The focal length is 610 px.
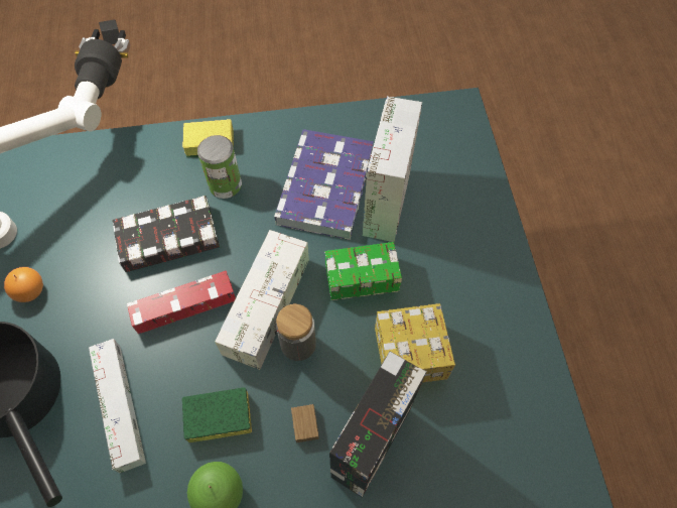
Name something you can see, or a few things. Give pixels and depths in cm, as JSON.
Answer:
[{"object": "box", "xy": [390, 167], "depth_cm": 97.4}]

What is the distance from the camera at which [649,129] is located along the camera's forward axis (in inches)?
86.96

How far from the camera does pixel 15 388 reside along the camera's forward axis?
1.007 metres

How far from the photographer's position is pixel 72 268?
1120 millimetres

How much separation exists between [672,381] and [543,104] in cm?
105.2

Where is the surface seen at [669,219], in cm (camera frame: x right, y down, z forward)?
(107.6, -11.3, 203.3)

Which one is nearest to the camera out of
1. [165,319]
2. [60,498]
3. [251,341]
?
[60,498]

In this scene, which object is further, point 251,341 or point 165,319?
point 165,319

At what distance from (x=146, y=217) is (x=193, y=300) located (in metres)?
0.203

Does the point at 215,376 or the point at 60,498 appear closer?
the point at 60,498

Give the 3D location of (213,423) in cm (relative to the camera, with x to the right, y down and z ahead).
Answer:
(-19.9, 27.0, 95.6)

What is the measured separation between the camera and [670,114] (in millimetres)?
2241

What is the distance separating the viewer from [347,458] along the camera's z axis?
2.499 feet

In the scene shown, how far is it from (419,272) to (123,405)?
55.9 cm

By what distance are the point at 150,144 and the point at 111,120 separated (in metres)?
1.115

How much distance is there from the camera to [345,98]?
228.4cm

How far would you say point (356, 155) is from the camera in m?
1.203

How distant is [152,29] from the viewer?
96.99 inches
